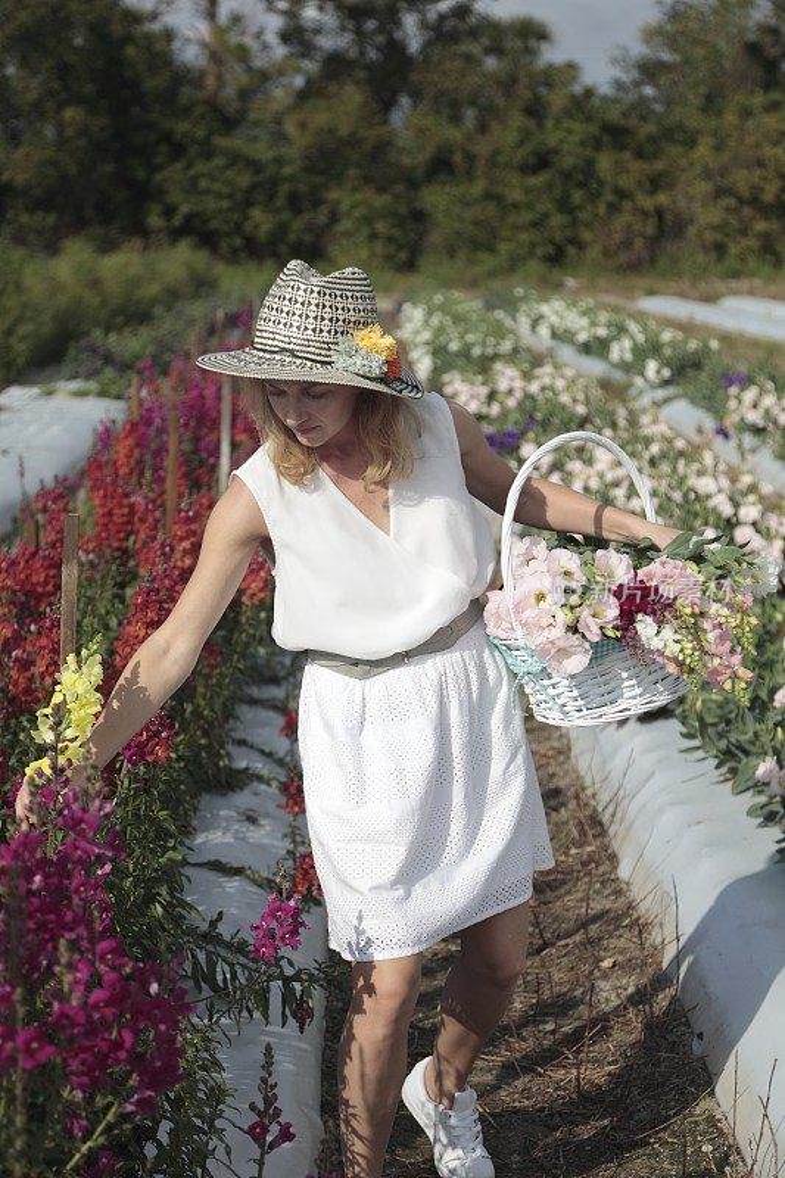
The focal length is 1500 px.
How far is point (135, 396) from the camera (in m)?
6.105
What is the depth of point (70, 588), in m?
2.365
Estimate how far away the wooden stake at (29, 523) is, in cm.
407.8
